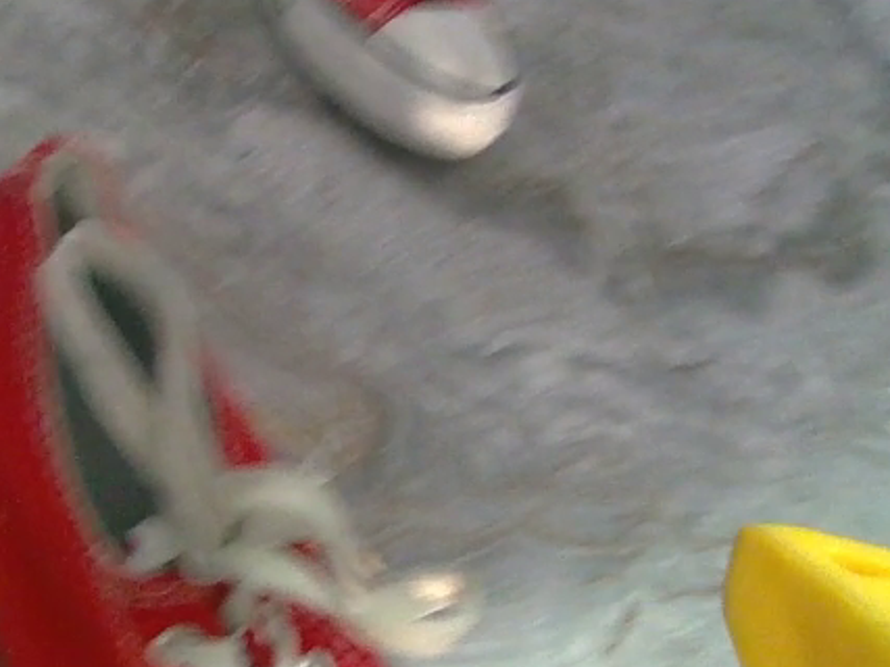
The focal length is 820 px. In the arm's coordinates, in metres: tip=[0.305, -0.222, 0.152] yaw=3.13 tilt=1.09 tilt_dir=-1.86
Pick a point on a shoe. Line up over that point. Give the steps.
Shoe: at (378, 9)
Going straight down, the gripper lands at: (151, 662)
Error right in the picture ~ 0.059 m
Error up in the picture ~ 0.225 m
Picture right, in the arm's axes = (cos(yaw), sin(yaw)) = (cos(3.13), sin(3.13)) = (-1.000, 0.012)
Picture up, in the arm's axes = (-sin(yaw), cos(yaw)) = (-0.012, -1.000)
Move = error right * picture right + error up * picture up = 0.059 * (-1.000, 0.012) + 0.225 * (-0.012, -1.000) = (-0.062, -0.224) m
Target = tip + move = (0.305, -0.222) + (-0.062, -0.224) = (0.243, -0.446) m
Length of the move = sqrt((-0.062)**2 + (-0.224)**2) = 0.232 m
Lined up before moving (within 0.02 m)? 0.232 >= 0.02, so no
